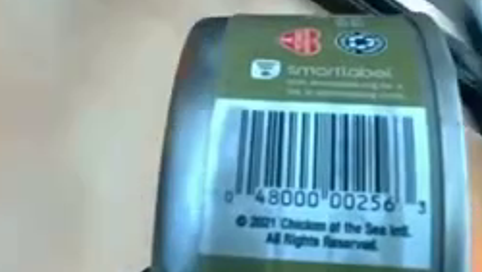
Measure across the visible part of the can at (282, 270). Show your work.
Physical span: about 3.7 cm
Edges: (153, 270), (467, 270)
Apparent span = 467 - 153 = 314 px
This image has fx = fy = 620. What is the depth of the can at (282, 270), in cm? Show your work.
Depth = focal length * physical span / apparent span = 620 * 3.7 / 314 = 7.3 cm
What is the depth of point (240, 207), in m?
0.076
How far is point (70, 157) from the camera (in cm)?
32.5
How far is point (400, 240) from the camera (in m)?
0.072
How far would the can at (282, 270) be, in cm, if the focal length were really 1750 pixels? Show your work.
Depth = focal length * physical span / apparent span = 1750 * 3.7 / 314 = 20.6 cm
